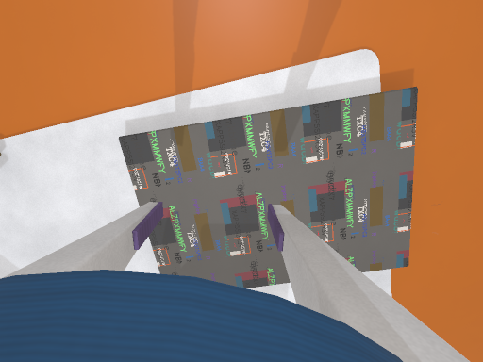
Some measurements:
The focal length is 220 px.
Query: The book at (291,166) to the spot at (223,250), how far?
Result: 0.084 metres.
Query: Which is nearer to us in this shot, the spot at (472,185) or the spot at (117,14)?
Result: The spot at (117,14).
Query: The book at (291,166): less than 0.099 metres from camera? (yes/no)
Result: No.
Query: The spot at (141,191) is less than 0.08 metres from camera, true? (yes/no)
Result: No.
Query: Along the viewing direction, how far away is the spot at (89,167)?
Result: 0.169 metres.
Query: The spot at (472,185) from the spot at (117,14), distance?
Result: 0.288 metres.
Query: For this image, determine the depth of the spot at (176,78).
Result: 0.154 metres.
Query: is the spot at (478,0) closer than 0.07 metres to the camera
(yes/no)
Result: No.
